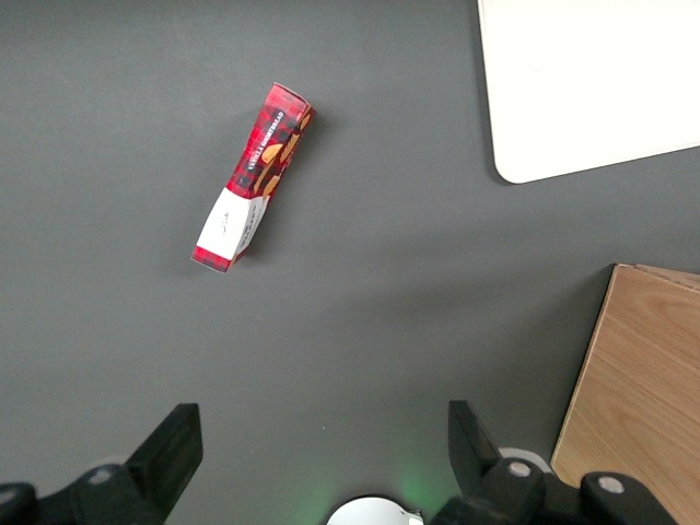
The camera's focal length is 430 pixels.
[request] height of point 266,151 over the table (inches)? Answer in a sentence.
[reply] Its height is 3.4 in.
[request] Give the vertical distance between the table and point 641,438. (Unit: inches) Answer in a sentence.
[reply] Its height is 5.6 in.
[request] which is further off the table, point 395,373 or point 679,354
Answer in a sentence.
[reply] Point 679,354 is higher.
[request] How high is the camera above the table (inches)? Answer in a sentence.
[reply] It's 22.2 in up.
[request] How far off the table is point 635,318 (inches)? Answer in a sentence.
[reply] Its height is 2.8 in.
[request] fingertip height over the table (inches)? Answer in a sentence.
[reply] The tips are 16.6 in up.
